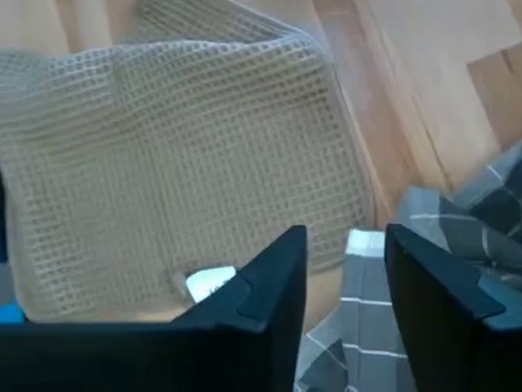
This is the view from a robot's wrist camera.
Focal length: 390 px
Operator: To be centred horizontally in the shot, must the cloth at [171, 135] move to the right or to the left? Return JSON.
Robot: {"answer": "right"}
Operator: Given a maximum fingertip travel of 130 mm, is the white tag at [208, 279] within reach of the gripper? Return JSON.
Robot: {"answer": false}
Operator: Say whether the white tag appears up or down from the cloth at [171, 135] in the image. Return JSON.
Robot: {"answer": "down"}
